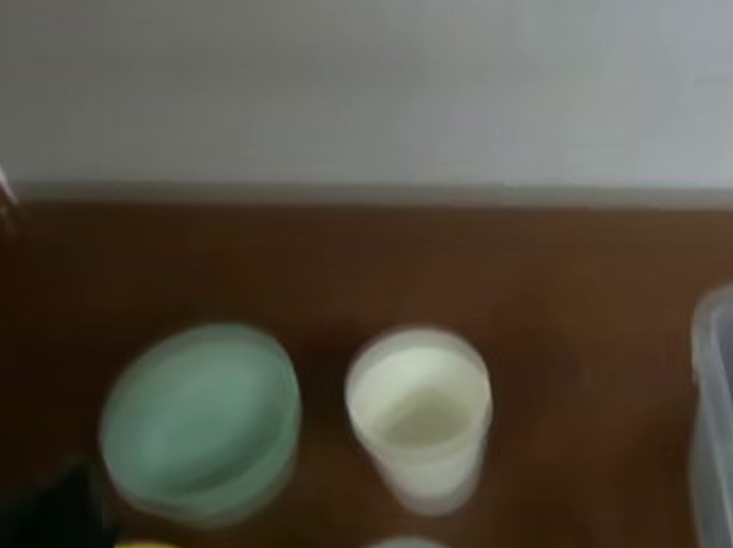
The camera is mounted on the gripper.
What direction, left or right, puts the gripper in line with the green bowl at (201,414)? left
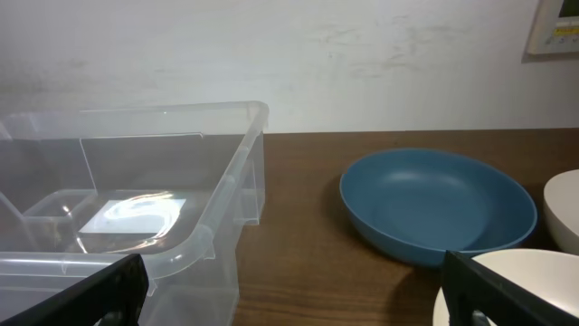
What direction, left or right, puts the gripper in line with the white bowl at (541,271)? right
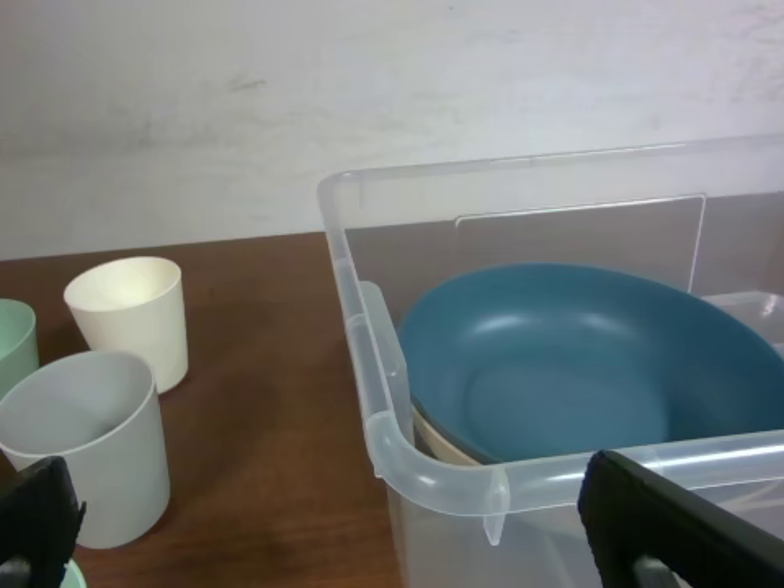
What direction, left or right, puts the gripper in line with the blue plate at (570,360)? right
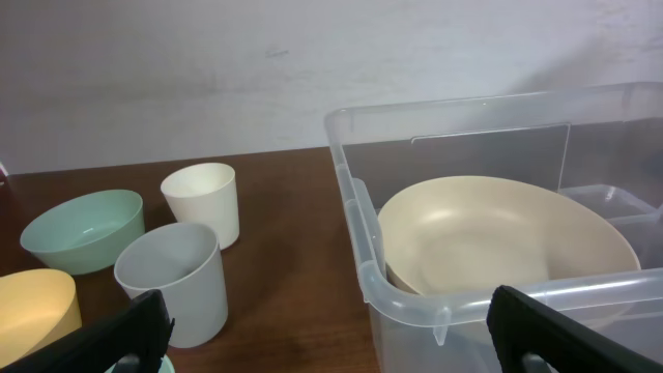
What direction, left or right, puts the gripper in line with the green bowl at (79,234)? left
